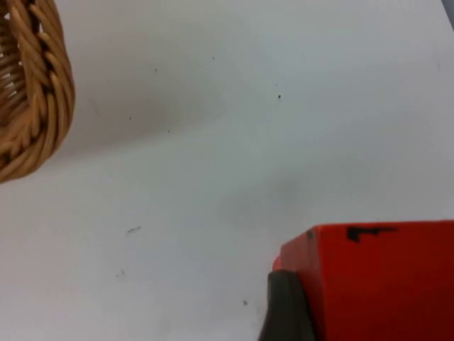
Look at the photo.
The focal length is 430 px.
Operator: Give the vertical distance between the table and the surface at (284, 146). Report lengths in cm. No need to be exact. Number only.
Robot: 0
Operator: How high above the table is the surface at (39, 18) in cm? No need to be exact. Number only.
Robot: 20
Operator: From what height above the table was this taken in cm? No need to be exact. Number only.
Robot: 37
